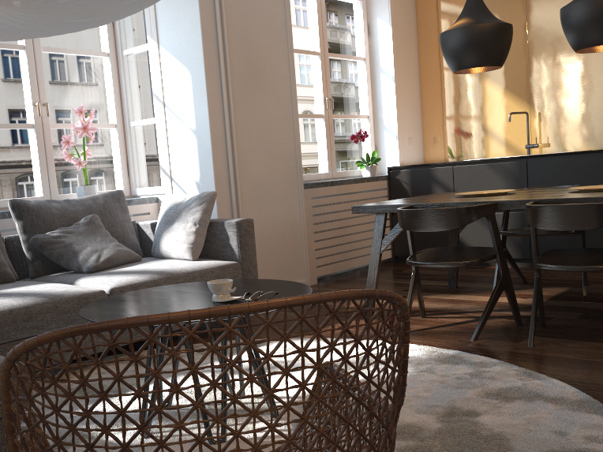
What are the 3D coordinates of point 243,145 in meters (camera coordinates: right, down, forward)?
(-0.42, -0.57, 5.00)

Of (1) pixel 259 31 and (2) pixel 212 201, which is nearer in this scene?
(2) pixel 212 201

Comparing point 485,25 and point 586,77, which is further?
point 586,77

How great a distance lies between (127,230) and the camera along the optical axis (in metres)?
4.48

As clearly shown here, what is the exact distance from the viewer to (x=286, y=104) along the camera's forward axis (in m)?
5.37

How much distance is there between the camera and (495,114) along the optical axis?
21.2 ft

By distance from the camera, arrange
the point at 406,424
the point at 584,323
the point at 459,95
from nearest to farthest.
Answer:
the point at 406,424 → the point at 584,323 → the point at 459,95

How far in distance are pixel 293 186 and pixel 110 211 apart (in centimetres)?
154

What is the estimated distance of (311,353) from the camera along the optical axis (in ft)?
11.2

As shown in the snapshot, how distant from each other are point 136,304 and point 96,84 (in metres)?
52.6

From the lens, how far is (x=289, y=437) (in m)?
1.07

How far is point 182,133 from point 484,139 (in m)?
2.99

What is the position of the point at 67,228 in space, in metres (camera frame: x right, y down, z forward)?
(-1.39, 0.01, 4.08)

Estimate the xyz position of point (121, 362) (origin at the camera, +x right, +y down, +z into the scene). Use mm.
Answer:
(-919, 699, 3503)

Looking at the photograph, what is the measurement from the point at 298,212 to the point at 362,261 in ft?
3.11

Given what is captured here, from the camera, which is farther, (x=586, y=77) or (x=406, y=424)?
(x=586, y=77)

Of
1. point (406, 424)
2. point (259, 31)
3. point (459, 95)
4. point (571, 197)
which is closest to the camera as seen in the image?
point (406, 424)

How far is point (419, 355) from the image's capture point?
10.7 ft

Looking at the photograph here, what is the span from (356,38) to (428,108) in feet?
72.8

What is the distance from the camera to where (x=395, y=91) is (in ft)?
21.5

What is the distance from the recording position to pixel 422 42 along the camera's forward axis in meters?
6.84

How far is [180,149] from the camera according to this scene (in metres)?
4.97

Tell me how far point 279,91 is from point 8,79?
50.0 metres
